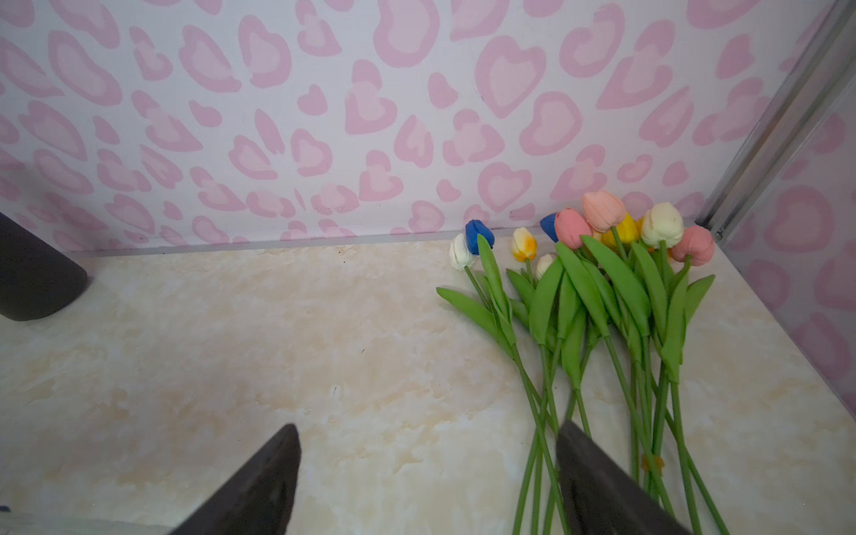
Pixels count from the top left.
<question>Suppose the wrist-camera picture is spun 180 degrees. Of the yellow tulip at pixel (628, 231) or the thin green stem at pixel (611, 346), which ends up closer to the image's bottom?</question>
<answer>The yellow tulip.</answer>
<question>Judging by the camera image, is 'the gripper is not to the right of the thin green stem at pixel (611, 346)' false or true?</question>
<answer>True.</answer>
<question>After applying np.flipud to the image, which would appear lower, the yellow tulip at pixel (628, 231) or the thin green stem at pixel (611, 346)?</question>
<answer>The yellow tulip.</answer>
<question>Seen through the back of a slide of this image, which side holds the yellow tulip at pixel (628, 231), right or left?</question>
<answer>Left.</answer>
